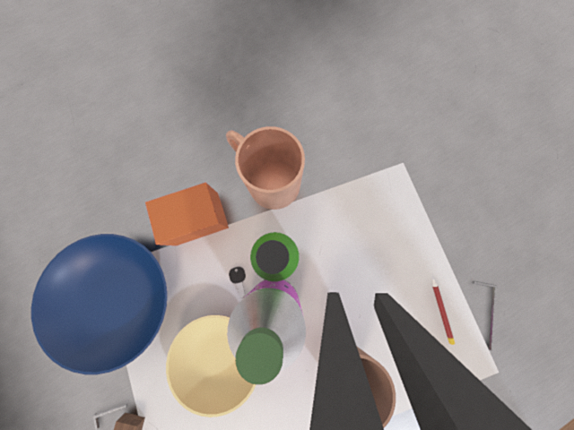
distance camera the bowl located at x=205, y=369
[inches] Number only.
12.7
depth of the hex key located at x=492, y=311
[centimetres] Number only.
33.3
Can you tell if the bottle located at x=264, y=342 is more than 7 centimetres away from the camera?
Yes.
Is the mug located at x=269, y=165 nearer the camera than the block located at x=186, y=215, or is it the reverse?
block
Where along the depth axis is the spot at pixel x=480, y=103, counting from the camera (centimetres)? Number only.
38.5
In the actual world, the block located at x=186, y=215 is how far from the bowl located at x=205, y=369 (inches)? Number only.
7.9
